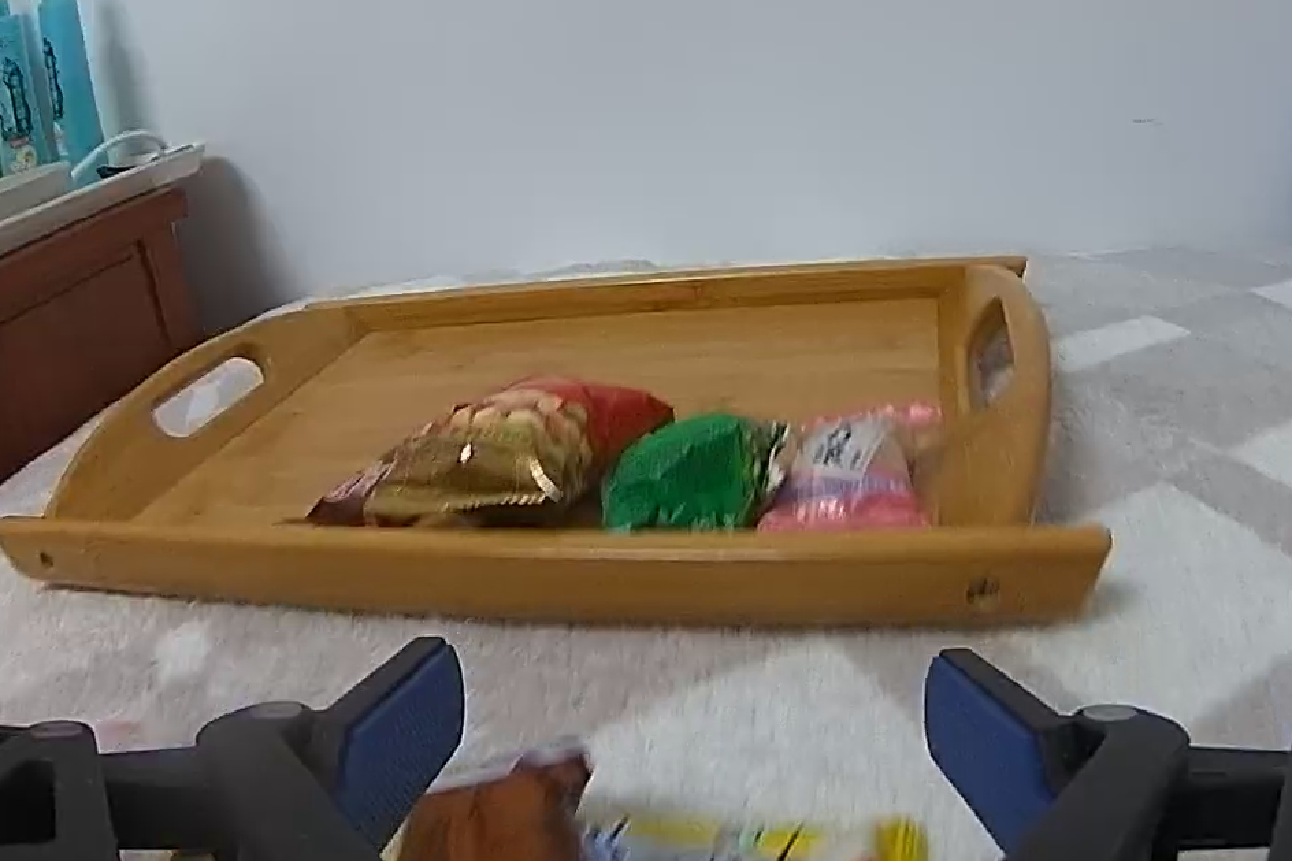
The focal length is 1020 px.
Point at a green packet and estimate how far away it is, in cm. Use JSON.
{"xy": [705, 474], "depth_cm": 28.0}
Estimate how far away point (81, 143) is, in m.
0.696
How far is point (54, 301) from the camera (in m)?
0.569
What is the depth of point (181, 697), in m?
0.261
